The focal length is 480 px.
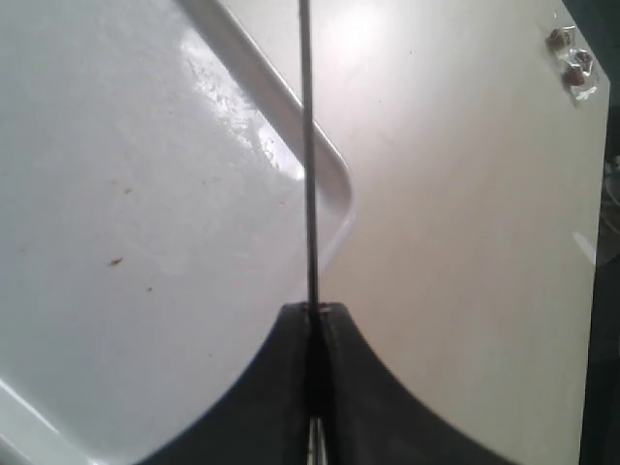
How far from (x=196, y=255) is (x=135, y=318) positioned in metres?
0.035

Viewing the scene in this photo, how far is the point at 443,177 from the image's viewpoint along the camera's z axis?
33.9 centimetres

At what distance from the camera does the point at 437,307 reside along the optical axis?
0.290 metres

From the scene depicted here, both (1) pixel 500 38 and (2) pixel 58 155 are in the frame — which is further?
(1) pixel 500 38

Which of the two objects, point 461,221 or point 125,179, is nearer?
point 125,179

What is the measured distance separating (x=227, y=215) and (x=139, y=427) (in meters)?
0.089

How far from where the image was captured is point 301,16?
0.289 metres

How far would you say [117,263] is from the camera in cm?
17.6

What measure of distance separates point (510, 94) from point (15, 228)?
433mm

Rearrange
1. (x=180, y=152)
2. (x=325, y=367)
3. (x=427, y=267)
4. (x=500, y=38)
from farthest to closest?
1. (x=500, y=38)
2. (x=427, y=267)
3. (x=180, y=152)
4. (x=325, y=367)

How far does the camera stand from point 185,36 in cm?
22.7

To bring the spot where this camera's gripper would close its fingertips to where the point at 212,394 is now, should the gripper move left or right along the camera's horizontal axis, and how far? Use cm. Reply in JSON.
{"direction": "left", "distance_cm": 3.8}

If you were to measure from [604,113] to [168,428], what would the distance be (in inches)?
26.92

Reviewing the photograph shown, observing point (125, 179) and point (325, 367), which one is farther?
point (125, 179)

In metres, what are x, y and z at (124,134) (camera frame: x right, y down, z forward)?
(-0.074, -0.031, 0.193)

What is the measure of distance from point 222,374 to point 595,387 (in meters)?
0.343

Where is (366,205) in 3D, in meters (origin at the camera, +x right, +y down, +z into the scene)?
(0.034, -0.003, 0.276)

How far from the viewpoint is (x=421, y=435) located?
2.53 inches

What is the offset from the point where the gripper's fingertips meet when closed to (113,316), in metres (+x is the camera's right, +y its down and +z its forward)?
(-0.071, 0.005, 0.050)

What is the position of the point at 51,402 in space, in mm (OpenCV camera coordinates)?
(-80, 60, 151)

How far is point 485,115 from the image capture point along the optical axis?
41.3cm

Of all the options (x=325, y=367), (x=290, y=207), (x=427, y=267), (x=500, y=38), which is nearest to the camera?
(x=325, y=367)

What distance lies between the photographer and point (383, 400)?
0.074 meters

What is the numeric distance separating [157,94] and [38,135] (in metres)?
0.053

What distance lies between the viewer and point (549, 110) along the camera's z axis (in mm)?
515

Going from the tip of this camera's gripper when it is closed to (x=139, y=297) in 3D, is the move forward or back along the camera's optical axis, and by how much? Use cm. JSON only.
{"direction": "forward", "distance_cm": 5.8}

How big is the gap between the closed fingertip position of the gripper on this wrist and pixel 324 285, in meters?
0.118
